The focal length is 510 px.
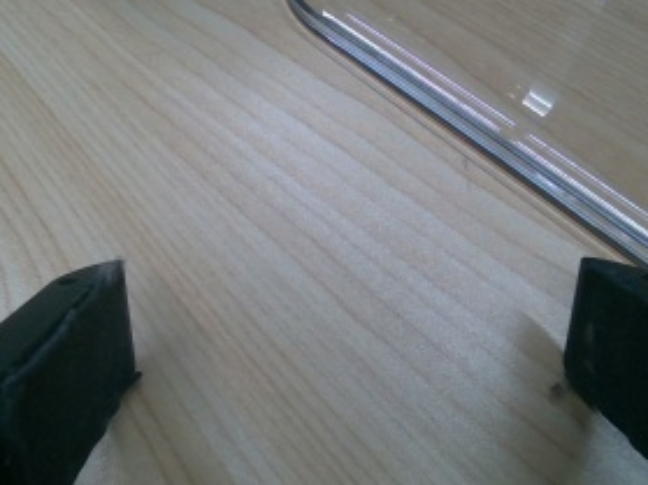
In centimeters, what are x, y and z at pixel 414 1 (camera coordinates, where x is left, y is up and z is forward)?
(-2.7, 7.1, 15.0)

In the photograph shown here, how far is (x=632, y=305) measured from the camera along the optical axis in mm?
74

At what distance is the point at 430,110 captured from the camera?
13.0cm

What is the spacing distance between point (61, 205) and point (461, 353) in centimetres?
9.3

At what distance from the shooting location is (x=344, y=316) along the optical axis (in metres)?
0.103

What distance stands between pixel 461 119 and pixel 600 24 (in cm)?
5.8

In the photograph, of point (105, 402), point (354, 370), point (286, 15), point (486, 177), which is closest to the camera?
point (105, 402)

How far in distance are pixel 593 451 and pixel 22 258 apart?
4.71 inches

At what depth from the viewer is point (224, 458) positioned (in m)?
0.089

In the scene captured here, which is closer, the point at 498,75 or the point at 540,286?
the point at 540,286

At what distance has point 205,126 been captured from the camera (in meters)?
0.125

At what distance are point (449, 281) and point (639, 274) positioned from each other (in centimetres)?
3.6

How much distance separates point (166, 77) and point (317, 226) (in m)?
0.060

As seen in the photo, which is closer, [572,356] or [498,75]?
[572,356]

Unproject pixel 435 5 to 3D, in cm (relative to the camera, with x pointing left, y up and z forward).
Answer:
(-3.3, 7.0, 15.0)

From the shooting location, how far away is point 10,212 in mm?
111

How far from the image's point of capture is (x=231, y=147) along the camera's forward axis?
0.401 ft

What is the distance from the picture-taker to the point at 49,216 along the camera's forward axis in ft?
0.363

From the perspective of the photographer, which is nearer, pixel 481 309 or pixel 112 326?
pixel 112 326

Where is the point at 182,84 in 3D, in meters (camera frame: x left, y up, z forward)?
(0.037, 0.042, 0.131)

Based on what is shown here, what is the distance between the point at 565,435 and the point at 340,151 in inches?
2.99

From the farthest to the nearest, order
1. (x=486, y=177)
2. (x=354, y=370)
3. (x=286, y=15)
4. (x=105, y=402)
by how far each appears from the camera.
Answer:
(x=286, y=15), (x=486, y=177), (x=354, y=370), (x=105, y=402)

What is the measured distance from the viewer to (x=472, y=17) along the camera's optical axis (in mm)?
148
